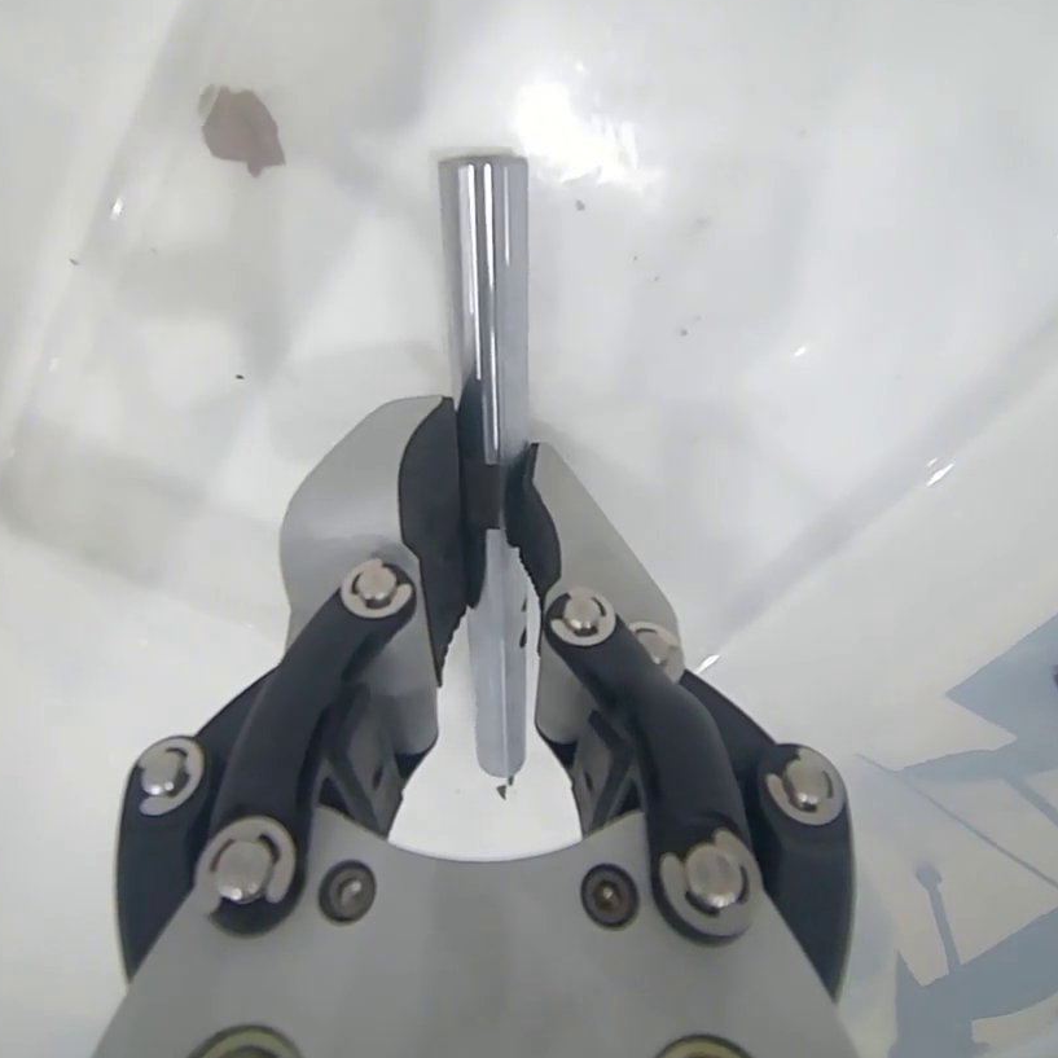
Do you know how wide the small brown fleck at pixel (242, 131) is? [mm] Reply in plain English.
Approximately 12 millimetres.
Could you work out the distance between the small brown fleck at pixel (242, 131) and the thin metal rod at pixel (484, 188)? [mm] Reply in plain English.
It comes to 41 millimetres.
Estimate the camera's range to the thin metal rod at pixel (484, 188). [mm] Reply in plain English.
Close to 105 millimetres.
